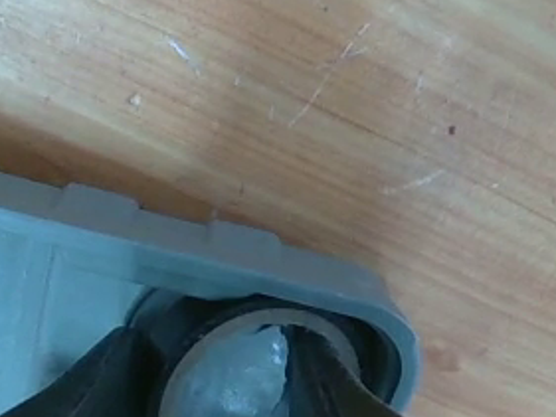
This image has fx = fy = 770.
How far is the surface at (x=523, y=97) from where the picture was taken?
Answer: around 13.7 cm
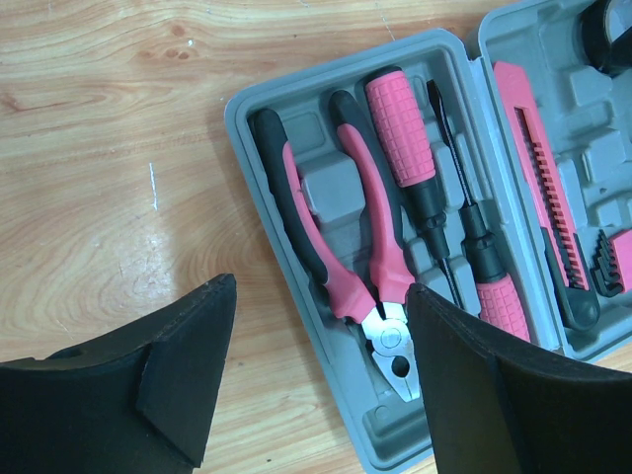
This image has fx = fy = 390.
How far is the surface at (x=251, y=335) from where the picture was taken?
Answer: around 19.8 cm
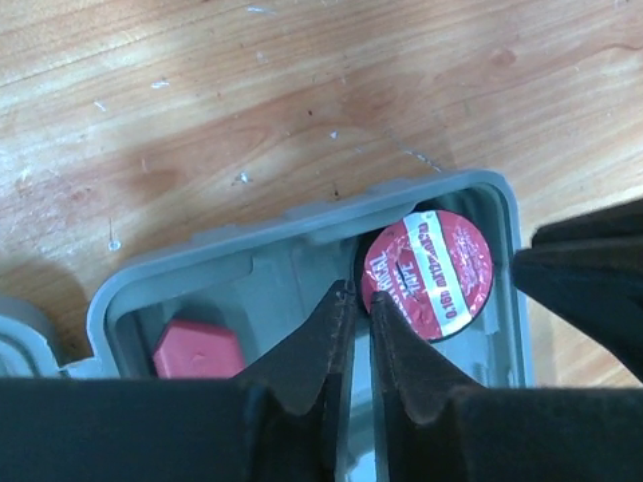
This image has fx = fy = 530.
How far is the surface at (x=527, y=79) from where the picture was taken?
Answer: around 17.2 cm
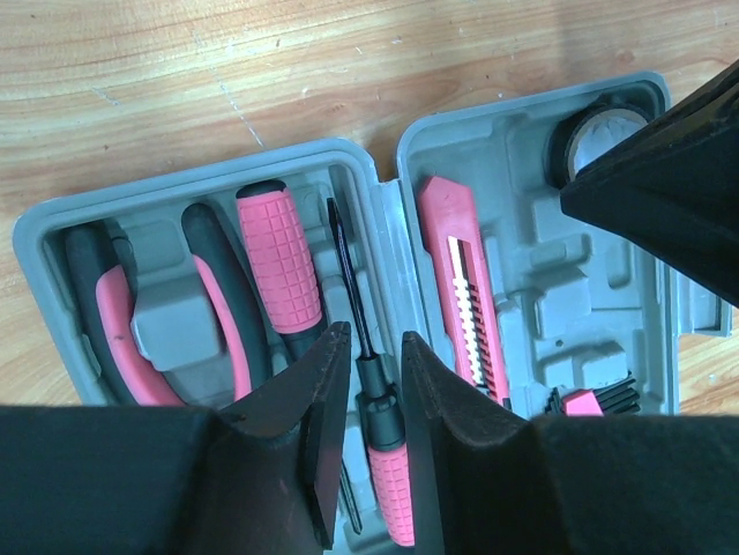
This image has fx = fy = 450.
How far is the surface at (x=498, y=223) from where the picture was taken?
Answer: around 19.9 cm
